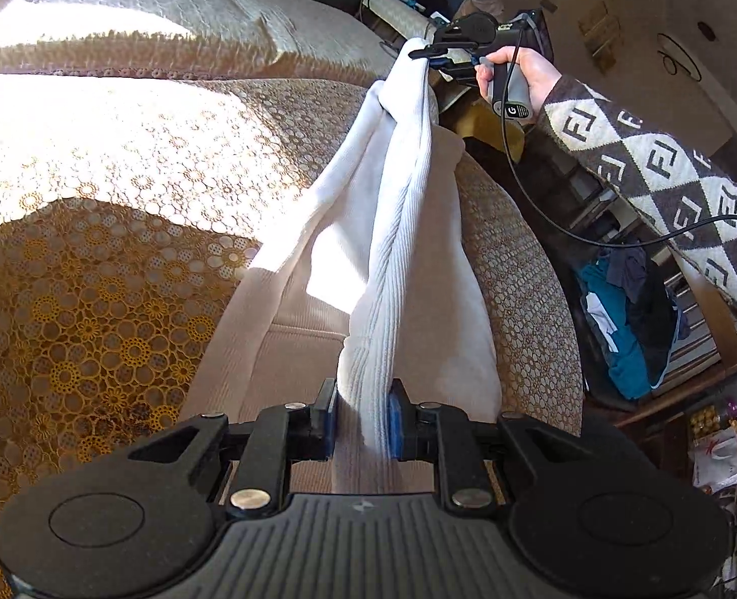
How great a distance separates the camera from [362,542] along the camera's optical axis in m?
0.050

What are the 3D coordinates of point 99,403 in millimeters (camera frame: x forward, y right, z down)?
(160, -145, 56)

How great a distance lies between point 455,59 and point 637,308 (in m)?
0.591

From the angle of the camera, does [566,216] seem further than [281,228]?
Yes

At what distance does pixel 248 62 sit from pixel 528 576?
836mm

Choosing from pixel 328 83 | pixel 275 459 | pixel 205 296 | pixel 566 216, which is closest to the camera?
pixel 275 459

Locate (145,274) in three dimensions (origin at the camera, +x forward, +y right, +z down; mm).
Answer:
(215, -144, -16)

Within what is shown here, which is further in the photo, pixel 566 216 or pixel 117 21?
pixel 566 216

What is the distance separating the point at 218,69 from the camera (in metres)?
0.606

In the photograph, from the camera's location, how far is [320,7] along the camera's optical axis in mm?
1029

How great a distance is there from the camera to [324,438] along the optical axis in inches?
3.93

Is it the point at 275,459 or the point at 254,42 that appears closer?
the point at 275,459

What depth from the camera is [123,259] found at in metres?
0.209

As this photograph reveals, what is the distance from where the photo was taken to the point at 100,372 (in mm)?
169

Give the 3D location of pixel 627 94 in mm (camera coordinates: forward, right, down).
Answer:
(2967, 2860, -2244)

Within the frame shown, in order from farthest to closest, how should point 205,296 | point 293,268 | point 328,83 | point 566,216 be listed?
point 566,216, point 328,83, point 293,268, point 205,296

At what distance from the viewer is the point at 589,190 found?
11.214 feet

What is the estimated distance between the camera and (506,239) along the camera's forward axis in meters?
0.589

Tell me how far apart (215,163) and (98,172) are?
107 mm

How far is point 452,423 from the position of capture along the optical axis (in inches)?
3.62

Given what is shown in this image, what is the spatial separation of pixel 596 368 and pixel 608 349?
0.204 ft

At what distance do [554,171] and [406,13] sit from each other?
10.538 feet

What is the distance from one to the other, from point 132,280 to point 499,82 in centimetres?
38.9
